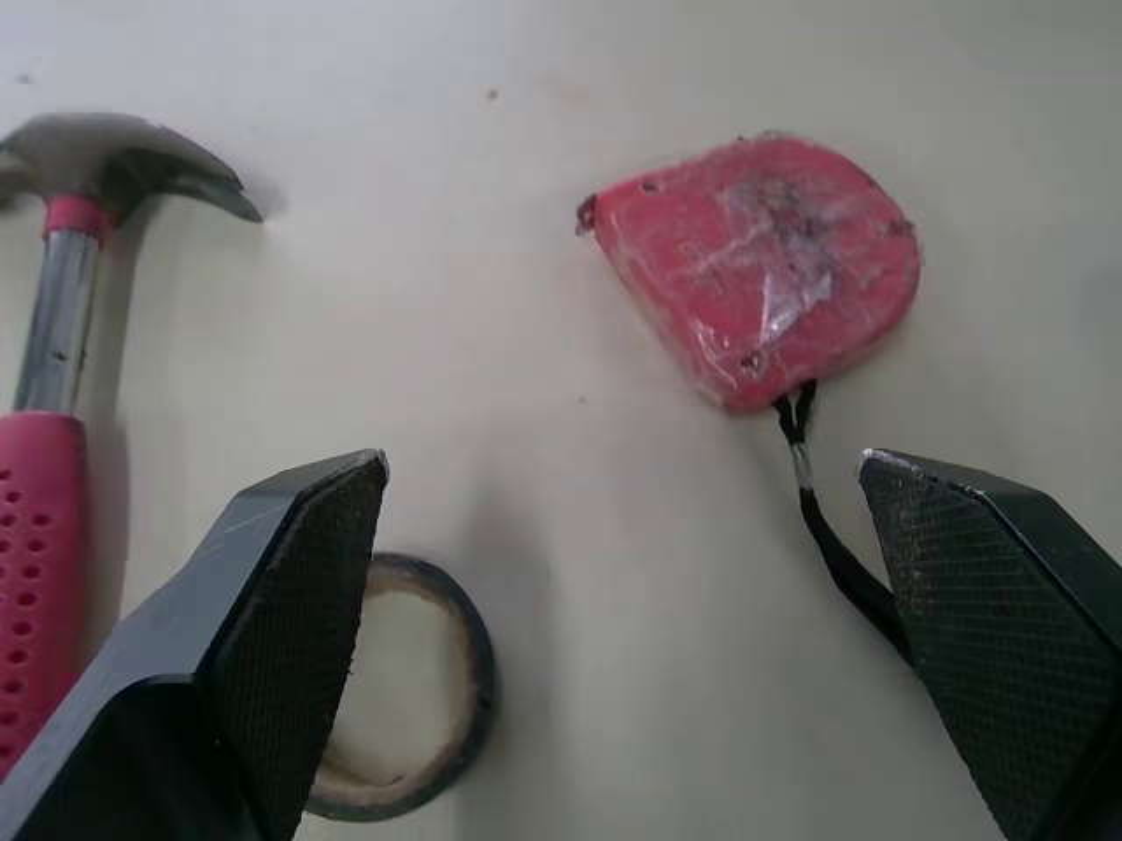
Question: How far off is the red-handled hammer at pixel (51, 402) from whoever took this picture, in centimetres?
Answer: Maybe 12.9 cm.

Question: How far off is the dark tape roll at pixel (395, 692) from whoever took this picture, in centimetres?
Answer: Maybe 11.6 cm.

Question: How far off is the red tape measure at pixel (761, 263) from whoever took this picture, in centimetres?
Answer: Maybe 13.7 cm.

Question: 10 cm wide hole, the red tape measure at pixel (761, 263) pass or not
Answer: Yes

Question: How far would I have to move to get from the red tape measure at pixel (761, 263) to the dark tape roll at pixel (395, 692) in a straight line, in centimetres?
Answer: Around 10.5 cm, point to point.

